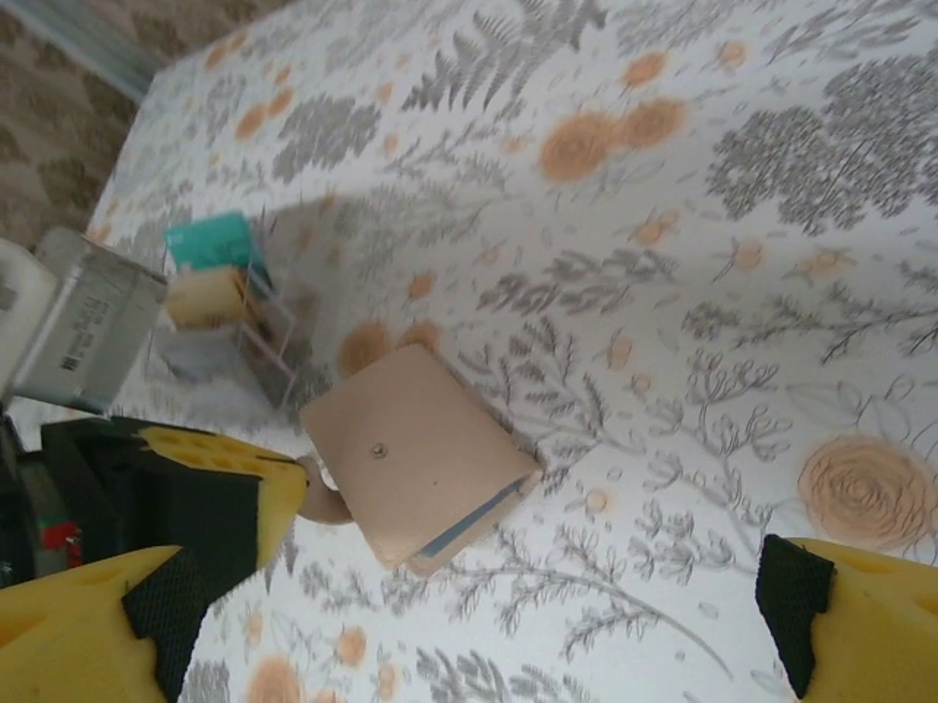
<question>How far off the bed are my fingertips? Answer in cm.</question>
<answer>15.6</answer>
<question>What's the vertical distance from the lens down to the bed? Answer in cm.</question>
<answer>24.2</answer>
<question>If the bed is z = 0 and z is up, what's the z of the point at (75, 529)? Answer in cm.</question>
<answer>16.8</answer>
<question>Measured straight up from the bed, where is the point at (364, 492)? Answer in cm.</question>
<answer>4.1</answer>
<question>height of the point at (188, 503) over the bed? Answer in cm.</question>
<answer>13.3</answer>
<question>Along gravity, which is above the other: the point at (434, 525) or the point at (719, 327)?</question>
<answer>point at (434, 525)</answer>
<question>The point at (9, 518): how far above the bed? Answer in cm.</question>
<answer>17.5</answer>
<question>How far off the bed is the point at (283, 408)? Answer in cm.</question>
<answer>0.0</answer>
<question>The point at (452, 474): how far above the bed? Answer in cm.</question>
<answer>2.7</answer>
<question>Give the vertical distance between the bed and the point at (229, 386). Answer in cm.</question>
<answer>2.4</answer>
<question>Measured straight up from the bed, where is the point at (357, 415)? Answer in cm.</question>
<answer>3.4</answer>
